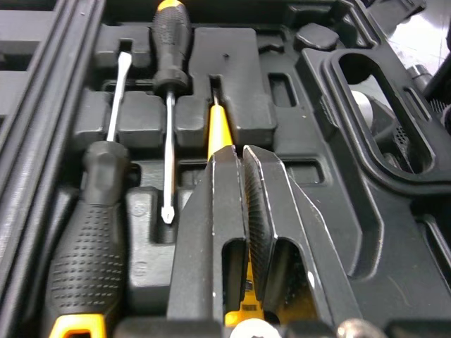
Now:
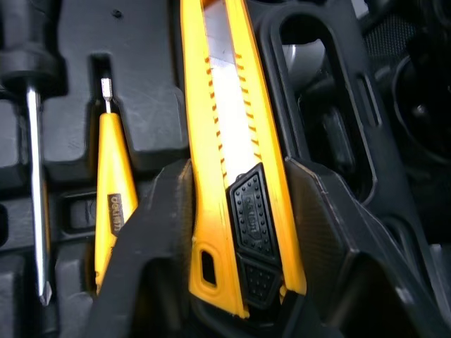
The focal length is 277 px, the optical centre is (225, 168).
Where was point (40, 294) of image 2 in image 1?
[166, 215]
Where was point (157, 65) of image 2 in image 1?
[252, 82]
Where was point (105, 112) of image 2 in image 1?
[214, 109]
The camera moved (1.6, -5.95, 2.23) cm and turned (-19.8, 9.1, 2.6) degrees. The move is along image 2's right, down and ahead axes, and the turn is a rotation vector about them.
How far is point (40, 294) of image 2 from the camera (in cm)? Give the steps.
Same point in image 1: (166, 215)
Lens distortion: small
With the camera's turn undone = (166, 215) rotated by (19.8, -9.1, -2.6) degrees = (118, 122)
Parallax in y = 122 - 294 = -172 px
Pixels from centre = 122 - 168 = -46 px
Depth = (focal length * move down - pixels from centre * move ahead) / parallax = (277 * (-5.95) - (-46) * 2.23) / (-172) = (-1648.15 - (-102.58)) / (-172) = -1545.57 / (-172) = 9.0 cm
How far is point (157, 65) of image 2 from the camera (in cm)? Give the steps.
Same point in image 1: (252, 82)
Lens distortion: small
With the camera's turn undone = (252, 82) rotated by (19.8, -9.1, -2.6) degrees = (201, -41)
Parallax in y = -41 - 65 = -106 px
Pixels from centre = -41 - 168 = -209 px
Depth = (focal length * move down - pixels from centre * move ahead) / parallax = (277 * (-5.95) - (-209) * 2.23) / (-106) = (-1648.15 - (-466.07)) / (-106) = -1182.08 / (-106) = 11.2 cm
